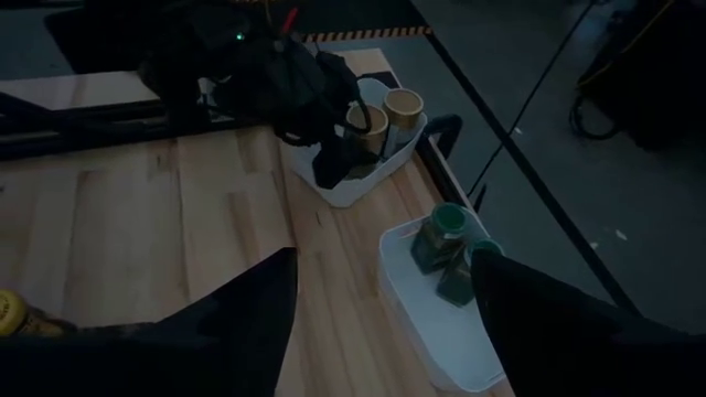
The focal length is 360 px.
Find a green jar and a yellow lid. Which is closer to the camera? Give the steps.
Green jar: at (437, 242), depth ~ 43.1 cm
Yellow lid: at (13, 309), depth ~ 31.5 cm
Depths: 31.5 < 43.1
Answer: yellow lid
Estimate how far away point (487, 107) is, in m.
2.04
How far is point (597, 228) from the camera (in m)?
1.63
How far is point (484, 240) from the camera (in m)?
0.41
